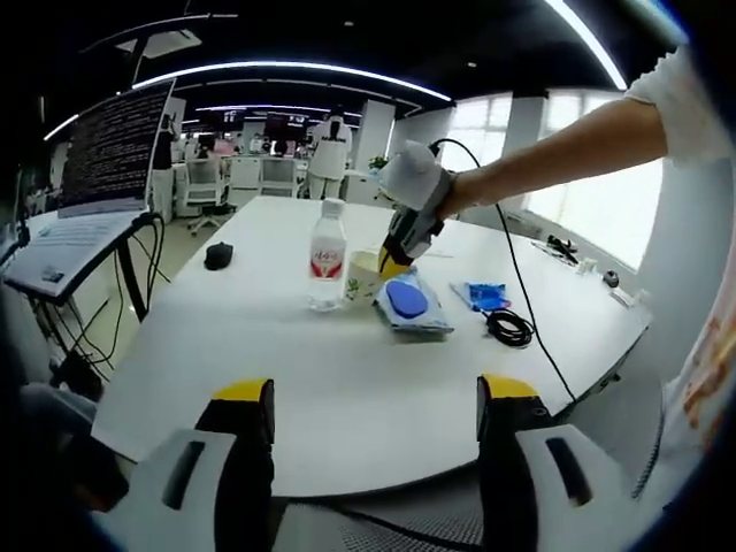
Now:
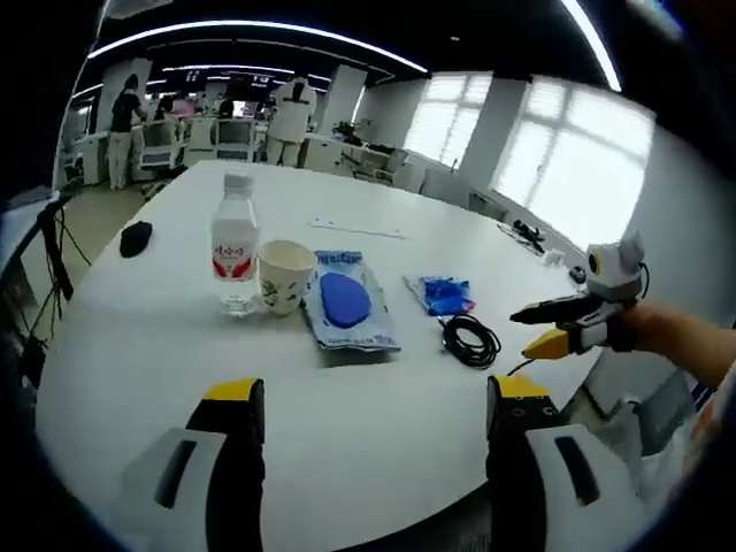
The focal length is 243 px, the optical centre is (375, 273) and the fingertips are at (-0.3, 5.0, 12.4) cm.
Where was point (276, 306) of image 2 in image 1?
[355, 300]
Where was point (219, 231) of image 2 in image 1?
[317, 242]
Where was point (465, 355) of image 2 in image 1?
[505, 338]
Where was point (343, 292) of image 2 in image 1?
[405, 294]
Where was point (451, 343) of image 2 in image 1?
[493, 328]
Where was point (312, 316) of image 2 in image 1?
[384, 309]
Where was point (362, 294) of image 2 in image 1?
[420, 295]
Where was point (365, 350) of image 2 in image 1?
[427, 330]
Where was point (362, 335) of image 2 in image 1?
[424, 321]
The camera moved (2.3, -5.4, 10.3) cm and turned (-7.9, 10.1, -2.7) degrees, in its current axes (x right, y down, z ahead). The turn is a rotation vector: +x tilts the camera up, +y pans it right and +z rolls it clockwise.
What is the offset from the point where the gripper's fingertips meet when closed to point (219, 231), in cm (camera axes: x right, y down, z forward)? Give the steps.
Match in image 1: (317, 242)
Lens distortion: too large to triangulate
Estimated depth ≈ 20.2 cm
Right of the camera ≈ -15.5 cm
Down from the camera ≈ -4.2 cm
From the fingertips = (right, down, depth) - fingertips = (-15.5, -4.2, 20.2) - (-0.3, 5.0, 12.4) = (-15.2, -9.2, 7.8) cm
Between the fingers? no
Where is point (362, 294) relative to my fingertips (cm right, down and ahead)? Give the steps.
Match in image 1: (420, 295)
Lens distortion: small
With the camera's turn undone = (420, 295) rotated by (7.9, -10.1, 2.7) degrees = (376, 262)
Shift in y = 262 - 294 = -32 px
Pixels from centre = 262 - 273 = -11 px
Depth = (focal length * move down - pixels from centre * move ahead) / shift = (243 * (-5.4) - (-11) * 10.3) / (-32) = (-1312.2 - (-113.3)) / (-32) = -1198.9 / (-32) = 37.5 cm
Right of the camera = (x - centre x) * depth / focal length = (362 - 375) * 37.5 / 243 = -2.0 cm
Down from the camera = (y - centre y) * depth / focal length = (294 - 273) * 37.5 / 243 = 3.2 cm
From the fingertips = (right, down, depth) - fingertips = (-2.0, 3.2, 37.5) - (-0.3, 5.0, 12.4) = (-1.7, -1.8, 25.1) cm
Between the fingers? no
